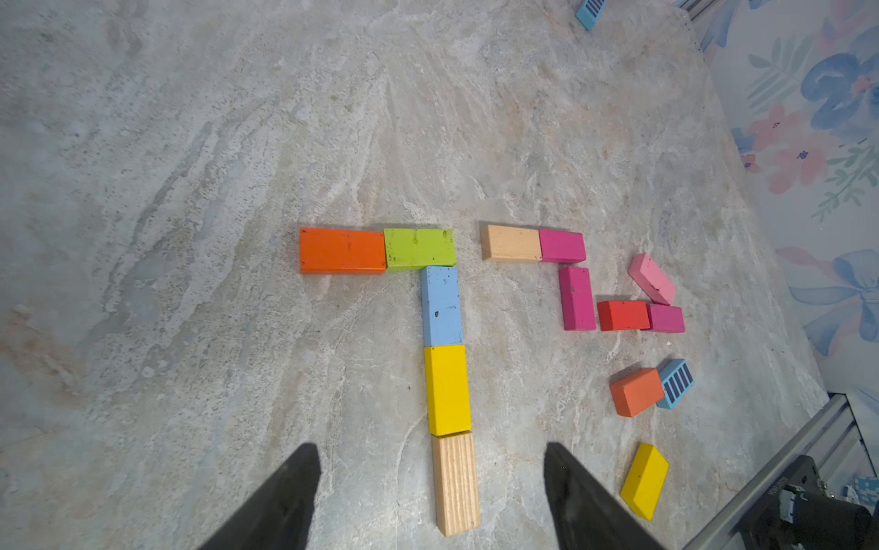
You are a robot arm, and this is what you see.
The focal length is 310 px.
What lateral correction lines the TCP up with the striped blue block seen at 675,376? Round it. Don't use digits.
Answer: Twenty-seven centimetres to the right
Please report the left/right offset of the orange block seen at 334,250 from the gripper. Round it. Don't use digits.
Answer: Seven centimetres to the left
Distance, please: fingertips to the pink block seen at 645,272. Round it. Don't use digits.
Answer: Thirty-six centimetres
What's the distance from my viewpoint to the striped blue block seen at 675,376? Round it. Don't use digits.
Answer: Thirty-four centimetres
Distance the end effector must still advance to draw level with the orange block seen at 334,250? Round it. Don't use digits.
Answer: Fifteen centimetres
